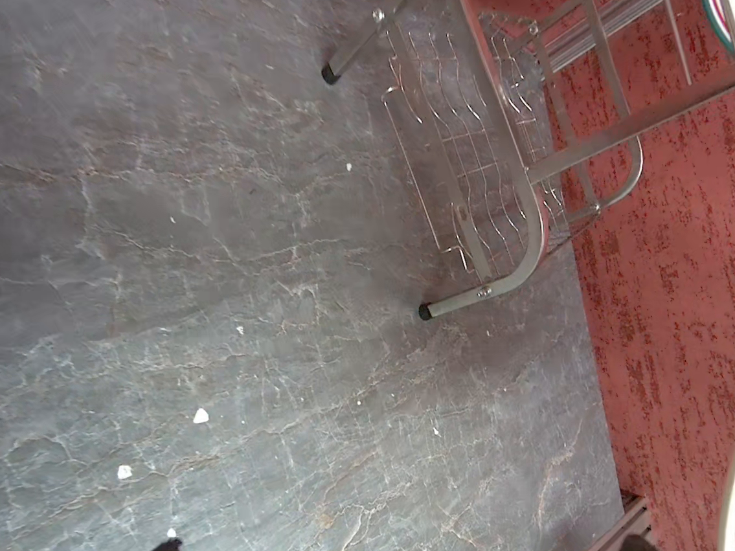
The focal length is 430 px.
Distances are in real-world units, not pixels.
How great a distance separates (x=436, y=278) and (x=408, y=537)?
9.21 inches

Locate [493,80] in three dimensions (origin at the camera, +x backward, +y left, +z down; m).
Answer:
(-0.317, -0.091, -0.129)

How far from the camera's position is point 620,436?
69.2 centimetres

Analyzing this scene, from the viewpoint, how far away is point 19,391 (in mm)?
233

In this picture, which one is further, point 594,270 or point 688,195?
point 594,270

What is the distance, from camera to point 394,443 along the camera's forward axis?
37.2 centimetres

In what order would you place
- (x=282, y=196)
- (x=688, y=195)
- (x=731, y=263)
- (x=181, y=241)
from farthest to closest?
1. (x=688, y=195)
2. (x=731, y=263)
3. (x=282, y=196)
4. (x=181, y=241)

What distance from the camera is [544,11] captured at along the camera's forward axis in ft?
2.34

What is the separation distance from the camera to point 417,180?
479mm

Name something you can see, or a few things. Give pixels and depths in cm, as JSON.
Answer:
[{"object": "dish rack", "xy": [462, 150], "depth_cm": 55.2}]

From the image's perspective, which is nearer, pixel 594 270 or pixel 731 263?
pixel 731 263

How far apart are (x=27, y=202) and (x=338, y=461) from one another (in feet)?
0.82

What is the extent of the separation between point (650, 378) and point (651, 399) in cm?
3.3

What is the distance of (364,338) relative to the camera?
1.248ft

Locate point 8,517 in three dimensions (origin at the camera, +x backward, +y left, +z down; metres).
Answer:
(-0.216, 0.173, 0.110)

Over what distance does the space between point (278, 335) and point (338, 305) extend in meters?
0.06

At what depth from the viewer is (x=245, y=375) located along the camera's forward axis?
0.31m

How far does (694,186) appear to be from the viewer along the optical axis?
2.085 feet
